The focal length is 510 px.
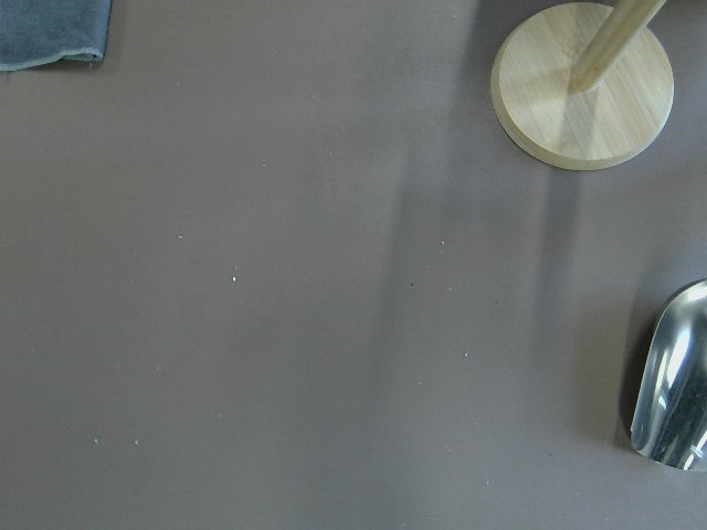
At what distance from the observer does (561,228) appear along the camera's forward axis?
1.375ft

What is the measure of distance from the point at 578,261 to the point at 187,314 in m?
0.325

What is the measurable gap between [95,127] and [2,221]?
4.60 inches

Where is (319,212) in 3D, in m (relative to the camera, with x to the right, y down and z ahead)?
(-0.030, -0.043, 0.436)

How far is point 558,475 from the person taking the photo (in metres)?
0.387

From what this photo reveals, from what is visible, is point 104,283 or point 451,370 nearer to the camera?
point 451,370

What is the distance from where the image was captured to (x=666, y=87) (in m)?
0.422

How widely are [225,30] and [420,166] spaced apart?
0.729 feet

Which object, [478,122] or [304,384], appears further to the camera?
[478,122]

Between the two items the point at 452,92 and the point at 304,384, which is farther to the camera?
the point at 452,92

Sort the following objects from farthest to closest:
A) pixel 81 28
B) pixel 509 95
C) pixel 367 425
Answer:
1. pixel 81 28
2. pixel 509 95
3. pixel 367 425

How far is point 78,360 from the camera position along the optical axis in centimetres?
42.8

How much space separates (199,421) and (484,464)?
22.8 cm

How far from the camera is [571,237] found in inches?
16.43

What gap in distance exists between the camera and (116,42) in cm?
47.7

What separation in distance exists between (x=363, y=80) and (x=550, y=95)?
6.28 inches

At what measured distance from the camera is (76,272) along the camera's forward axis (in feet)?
1.449

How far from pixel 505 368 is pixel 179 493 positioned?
0.906 feet

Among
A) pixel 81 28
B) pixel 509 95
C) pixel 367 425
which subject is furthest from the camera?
pixel 81 28

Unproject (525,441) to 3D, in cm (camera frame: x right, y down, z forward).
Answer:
(13.1, 13.7, 39.3)

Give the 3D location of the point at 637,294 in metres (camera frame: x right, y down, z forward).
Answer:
(0.225, 0.025, 0.406)

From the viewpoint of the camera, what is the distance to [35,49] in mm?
473

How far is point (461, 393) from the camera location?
0.402 meters
